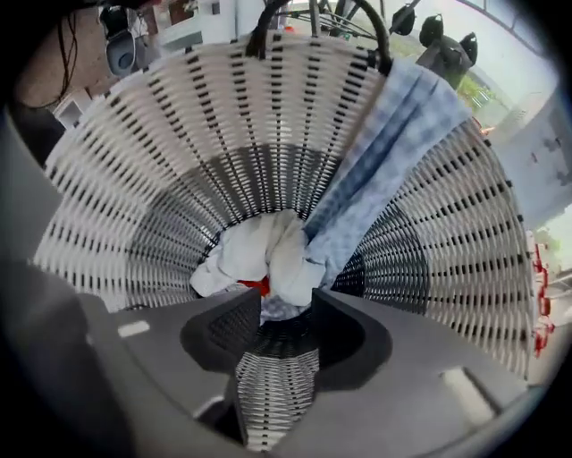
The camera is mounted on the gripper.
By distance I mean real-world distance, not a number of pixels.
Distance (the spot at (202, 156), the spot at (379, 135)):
21 centimetres
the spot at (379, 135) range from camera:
10 centimetres
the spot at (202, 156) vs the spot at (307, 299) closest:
The spot at (202, 156)
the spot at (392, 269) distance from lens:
20 centimetres
